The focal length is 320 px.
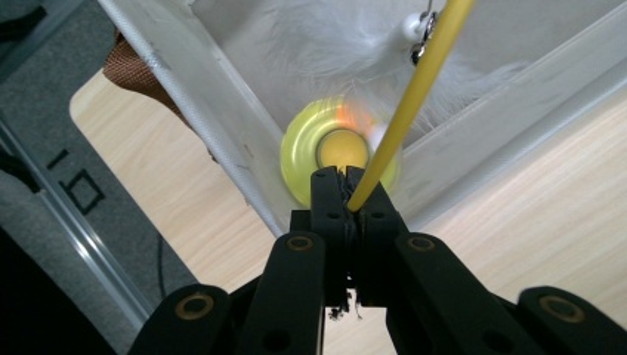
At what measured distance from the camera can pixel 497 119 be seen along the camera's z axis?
0.742 feet

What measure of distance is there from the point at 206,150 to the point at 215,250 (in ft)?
0.387

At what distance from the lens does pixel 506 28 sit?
317 millimetres

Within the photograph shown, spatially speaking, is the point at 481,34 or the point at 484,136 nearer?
the point at 484,136

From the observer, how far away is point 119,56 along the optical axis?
17.5 centimetres

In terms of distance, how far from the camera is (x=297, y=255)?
0.232 feet

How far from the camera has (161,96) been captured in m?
0.192

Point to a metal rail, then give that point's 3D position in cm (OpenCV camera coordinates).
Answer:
(67,215), at (-82.6, 12.5, 106.8)

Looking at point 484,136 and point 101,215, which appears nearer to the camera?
point 484,136

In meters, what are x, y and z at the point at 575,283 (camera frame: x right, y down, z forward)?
(0.281, 0.113, 0.341)

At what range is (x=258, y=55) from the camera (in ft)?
1.124

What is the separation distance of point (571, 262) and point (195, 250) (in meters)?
0.416

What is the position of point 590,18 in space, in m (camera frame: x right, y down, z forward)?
(0.266, -0.153, 0.307)

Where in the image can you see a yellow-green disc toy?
(326, 151)

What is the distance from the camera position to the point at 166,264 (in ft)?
3.474

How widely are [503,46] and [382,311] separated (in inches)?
12.13

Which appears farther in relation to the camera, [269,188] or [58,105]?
[58,105]

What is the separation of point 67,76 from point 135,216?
49.6cm

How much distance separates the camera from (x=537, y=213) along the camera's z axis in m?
0.337
